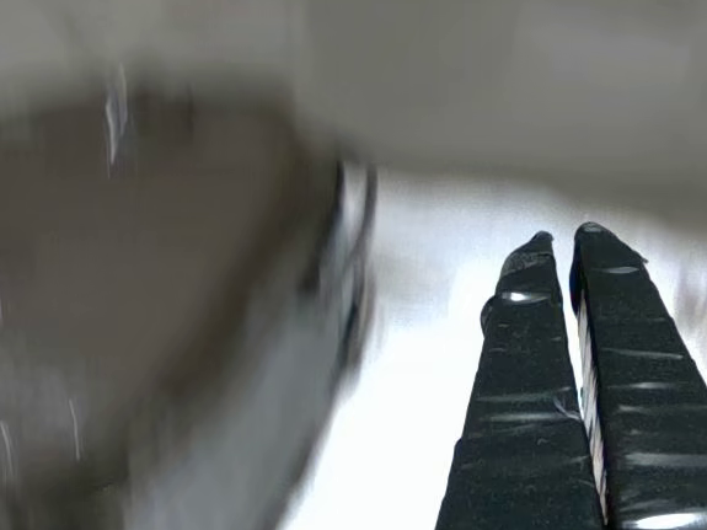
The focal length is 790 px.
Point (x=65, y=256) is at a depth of 416 mm.
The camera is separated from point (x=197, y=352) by 382 mm.
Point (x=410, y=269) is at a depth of 712 mm.
